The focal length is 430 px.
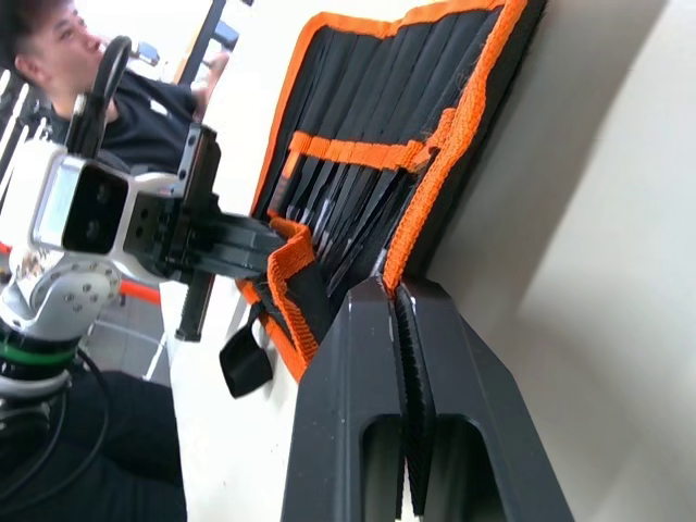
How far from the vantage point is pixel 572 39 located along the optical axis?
115 millimetres

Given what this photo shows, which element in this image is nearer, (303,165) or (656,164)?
(656,164)

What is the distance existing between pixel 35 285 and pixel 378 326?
27.7 cm

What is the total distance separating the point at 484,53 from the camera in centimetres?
11.4

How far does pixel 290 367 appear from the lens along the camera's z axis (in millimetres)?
187

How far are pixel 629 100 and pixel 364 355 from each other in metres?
0.090

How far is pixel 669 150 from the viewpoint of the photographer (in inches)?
3.56

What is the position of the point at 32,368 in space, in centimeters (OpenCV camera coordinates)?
(-21.9, 7.8, 29.5)

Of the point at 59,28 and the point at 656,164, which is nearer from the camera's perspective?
the point at 656,164

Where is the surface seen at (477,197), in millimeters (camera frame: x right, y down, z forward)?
(38, -17, 125)

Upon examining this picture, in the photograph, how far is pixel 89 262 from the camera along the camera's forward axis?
11.00 inches

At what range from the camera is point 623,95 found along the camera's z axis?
10.2cm

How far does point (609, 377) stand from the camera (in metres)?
0.086

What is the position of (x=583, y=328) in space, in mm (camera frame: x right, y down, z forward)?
(52, 16, 93)

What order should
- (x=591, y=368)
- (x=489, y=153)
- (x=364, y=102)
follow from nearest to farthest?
1. (x=591, y=368)
2. (x=489, y=153)
3. (x=364, y=102)

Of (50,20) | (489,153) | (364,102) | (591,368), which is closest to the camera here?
(591,368)

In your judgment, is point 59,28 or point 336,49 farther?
point 59,28

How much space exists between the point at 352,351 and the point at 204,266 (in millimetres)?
165

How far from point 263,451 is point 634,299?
6.63 inches

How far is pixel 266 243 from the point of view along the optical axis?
0.195 m

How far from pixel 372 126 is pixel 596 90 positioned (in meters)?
0.088

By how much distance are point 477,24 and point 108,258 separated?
189mm

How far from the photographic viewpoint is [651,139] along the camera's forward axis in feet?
0.308
